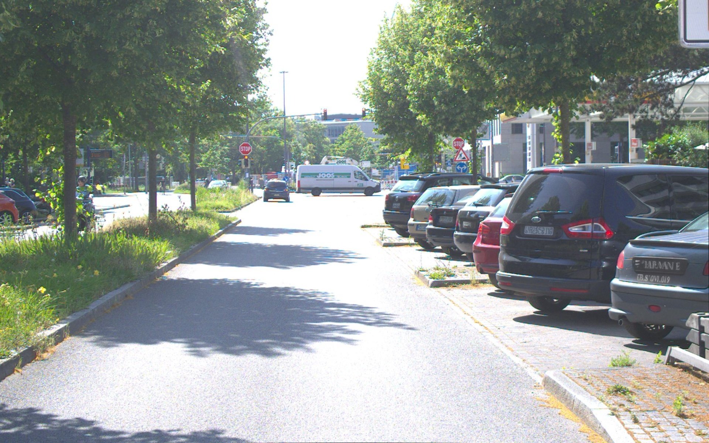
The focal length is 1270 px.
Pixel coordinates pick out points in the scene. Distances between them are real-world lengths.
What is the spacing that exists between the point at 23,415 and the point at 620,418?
3.65 m

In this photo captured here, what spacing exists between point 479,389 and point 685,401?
176cm

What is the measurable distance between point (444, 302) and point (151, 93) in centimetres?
599

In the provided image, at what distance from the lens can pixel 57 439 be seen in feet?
23.3

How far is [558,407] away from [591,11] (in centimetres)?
1162

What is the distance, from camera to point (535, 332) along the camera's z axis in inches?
481

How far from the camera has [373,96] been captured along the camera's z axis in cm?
4258

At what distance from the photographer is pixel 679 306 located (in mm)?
10920

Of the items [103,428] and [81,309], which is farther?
[81,309]

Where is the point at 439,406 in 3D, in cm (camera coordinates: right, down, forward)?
(57, 123, 828)

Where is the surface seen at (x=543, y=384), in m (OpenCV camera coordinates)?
(1.39, 1.21, 9.22)

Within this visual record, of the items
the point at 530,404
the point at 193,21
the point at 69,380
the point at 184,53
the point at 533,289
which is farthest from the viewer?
the point at 184,53

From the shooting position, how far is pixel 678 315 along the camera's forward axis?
36.0 ft

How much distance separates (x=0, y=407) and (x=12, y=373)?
4.30 feet

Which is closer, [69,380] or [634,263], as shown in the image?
[69,380]

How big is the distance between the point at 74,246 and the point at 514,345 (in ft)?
31.6

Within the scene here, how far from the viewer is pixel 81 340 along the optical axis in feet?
37.2

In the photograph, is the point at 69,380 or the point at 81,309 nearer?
the point at 69,380

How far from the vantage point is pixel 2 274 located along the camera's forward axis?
1427 cm

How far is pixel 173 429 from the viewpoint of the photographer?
7.50 metres

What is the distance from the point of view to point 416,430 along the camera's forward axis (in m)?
7.51

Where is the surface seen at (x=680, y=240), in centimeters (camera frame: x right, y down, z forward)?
(287, 21, 1107)

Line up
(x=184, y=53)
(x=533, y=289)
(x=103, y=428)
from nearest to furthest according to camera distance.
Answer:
(x=103, y=428) < (x=533, y=289) < (x=184, y=53)
